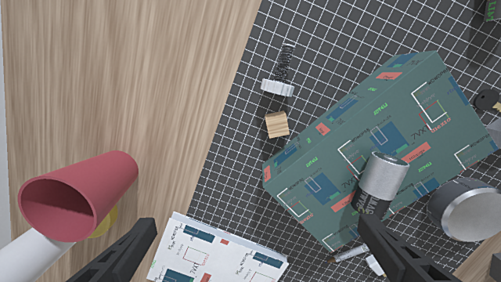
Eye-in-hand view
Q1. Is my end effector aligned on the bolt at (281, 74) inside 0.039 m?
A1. no

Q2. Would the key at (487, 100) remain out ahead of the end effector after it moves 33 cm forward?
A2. no

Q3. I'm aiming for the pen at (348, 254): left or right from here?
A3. right

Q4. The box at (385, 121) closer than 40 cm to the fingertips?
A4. yes

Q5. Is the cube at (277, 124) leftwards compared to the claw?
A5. no

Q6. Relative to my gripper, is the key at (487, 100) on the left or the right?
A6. right

